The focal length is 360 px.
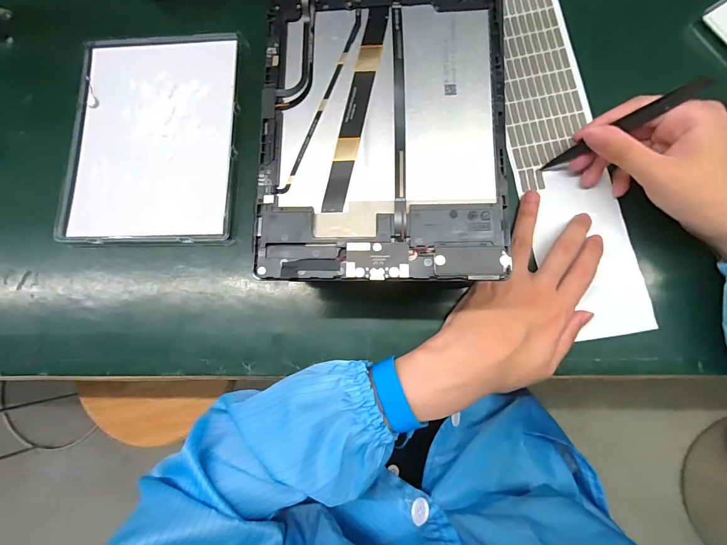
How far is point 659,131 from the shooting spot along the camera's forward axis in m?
0.268

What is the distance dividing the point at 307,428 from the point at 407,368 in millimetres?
81

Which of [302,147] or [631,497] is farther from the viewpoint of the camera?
[631,497]

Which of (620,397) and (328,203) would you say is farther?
(620,397)

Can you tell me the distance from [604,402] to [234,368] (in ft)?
3.504

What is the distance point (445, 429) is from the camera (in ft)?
1.251

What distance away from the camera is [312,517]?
32.5 centimetres

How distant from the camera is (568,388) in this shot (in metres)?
1.008

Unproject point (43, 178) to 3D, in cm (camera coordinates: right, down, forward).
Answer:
(-31.7, -9.3, 35.7)

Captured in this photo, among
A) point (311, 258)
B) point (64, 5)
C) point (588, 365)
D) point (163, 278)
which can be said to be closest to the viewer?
point (311, 258)

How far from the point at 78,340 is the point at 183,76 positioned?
0.273m

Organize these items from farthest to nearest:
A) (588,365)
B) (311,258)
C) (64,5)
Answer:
(64,5) → (588,365) → (311,258)

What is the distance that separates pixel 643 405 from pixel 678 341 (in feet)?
2.929

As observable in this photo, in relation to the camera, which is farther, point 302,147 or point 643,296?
point 643,296

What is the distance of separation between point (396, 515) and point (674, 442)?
1.030 m

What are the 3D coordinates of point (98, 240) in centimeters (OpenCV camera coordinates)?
(-24.4, -3.0, 33.3)

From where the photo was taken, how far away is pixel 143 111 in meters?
0.356

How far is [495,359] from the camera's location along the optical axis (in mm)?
258

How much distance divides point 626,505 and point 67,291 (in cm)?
130.3

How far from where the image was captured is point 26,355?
0.338m

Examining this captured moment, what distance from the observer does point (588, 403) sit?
1000mm

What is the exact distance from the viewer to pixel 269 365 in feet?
1.032

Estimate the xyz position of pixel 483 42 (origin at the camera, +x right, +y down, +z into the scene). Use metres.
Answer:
(0.075, -0.144, 0.226)
